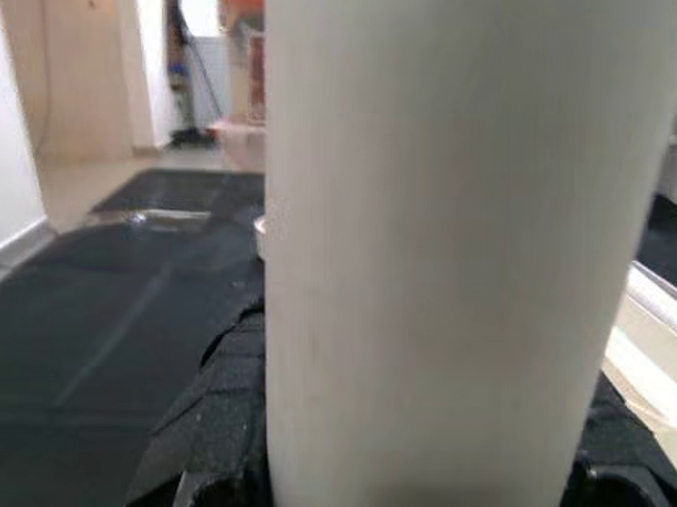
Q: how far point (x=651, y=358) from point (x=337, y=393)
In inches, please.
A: 14.3in
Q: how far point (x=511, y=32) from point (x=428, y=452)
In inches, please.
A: 1.5in
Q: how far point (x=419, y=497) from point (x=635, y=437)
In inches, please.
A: 1.2in
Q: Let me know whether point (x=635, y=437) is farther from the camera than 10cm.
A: no
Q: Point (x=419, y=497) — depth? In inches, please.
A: 2.1in
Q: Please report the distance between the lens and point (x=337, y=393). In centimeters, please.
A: 5.2cm
